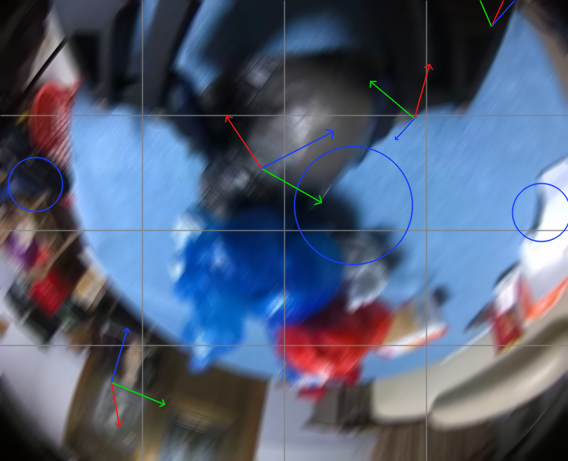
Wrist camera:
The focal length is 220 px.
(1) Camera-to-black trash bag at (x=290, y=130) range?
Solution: about 77 mm
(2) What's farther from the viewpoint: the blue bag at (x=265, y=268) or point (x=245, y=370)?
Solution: point (x=245, y=370)
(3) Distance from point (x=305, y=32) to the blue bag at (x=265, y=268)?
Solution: about 116 mm
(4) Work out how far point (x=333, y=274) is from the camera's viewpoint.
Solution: about 112 mm
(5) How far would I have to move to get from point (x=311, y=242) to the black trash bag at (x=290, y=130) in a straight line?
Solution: about 57 mm
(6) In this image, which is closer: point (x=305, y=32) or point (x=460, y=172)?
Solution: point (x=305, y=32)
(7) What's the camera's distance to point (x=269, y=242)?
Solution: about 96 mm
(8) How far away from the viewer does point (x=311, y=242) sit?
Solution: about 110 mm
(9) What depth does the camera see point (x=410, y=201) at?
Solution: about 128 mm
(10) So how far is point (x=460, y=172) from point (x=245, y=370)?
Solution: about 657 mm
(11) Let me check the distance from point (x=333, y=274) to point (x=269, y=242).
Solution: about 41 mm
